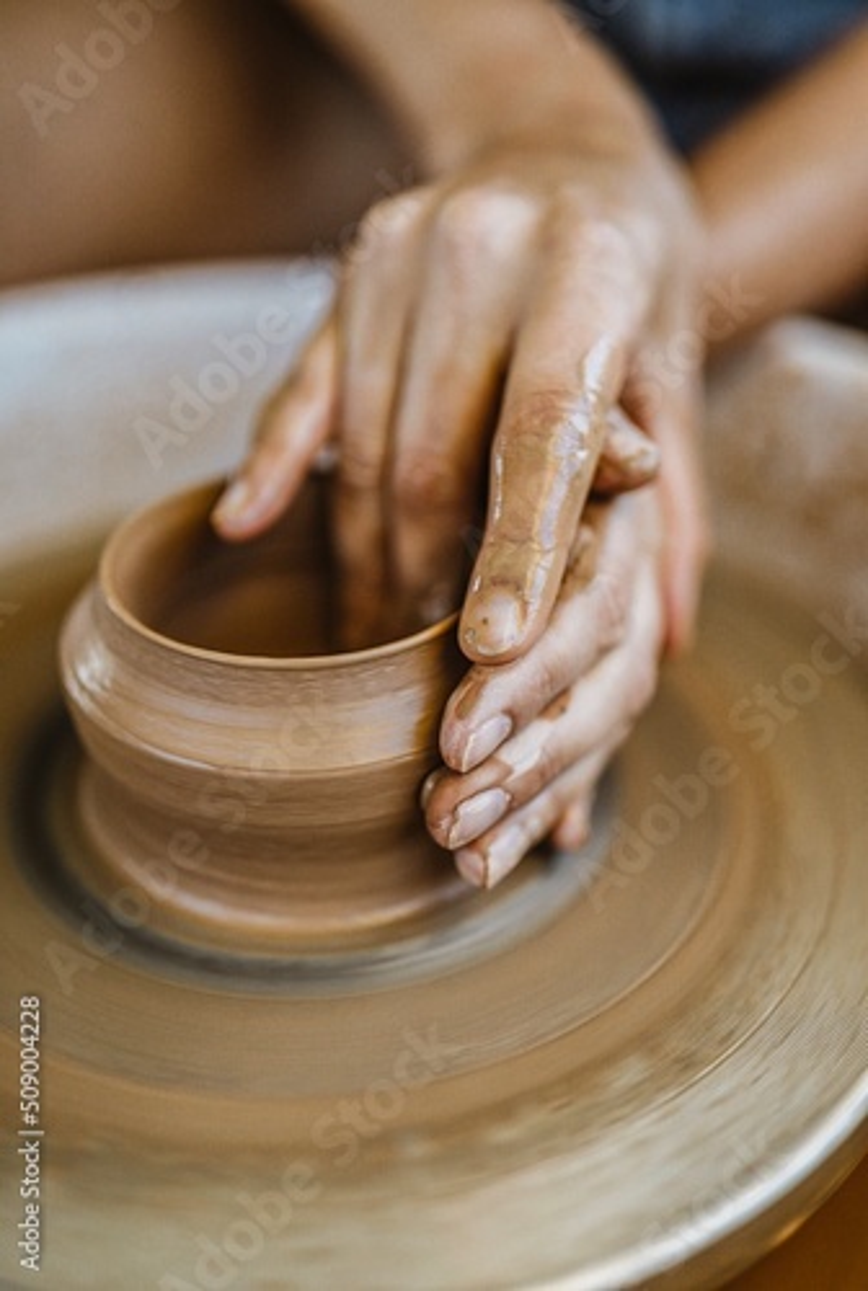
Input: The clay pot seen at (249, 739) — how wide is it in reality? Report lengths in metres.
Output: About 0.113 m, judging by the image.
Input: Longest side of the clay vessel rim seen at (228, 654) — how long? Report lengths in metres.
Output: Around 0.087 m long.
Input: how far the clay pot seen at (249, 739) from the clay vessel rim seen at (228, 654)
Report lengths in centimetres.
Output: Just about 5.3 cm.
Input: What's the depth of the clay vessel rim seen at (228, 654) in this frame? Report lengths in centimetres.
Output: Roughly 55.8 cm.
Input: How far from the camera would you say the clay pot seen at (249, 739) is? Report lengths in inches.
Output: Looks like 20.1 in.
